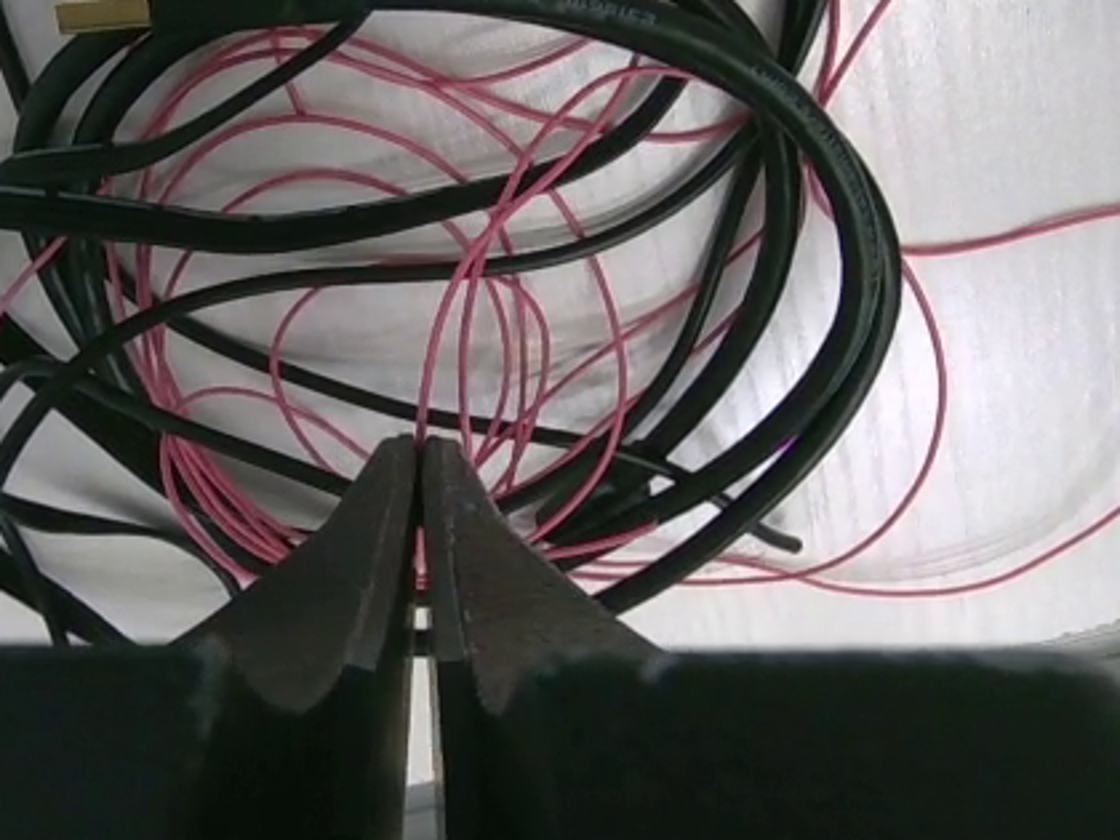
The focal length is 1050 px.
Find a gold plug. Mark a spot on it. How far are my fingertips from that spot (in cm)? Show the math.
Where the fingertips would meet: at (418, 460), depth ≈ 14.9 cm
Gold plug: at (89, 14), depth ≈ 13.0 cm
Forward = object depth - fingertip depth = 13.0 - 14.9 = -1.9 cm
Right of the fingertips ≈ -4.1 cm
Down from the fingertips ≈ -5.8 cm
Straight-line distance = √(forward² + right² + down²) = √((-1.9)² + (-4.1)² + (-5.8)²) = 7.4 cm
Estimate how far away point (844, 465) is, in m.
0.207
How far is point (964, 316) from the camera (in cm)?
18.9
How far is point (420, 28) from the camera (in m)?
0.159
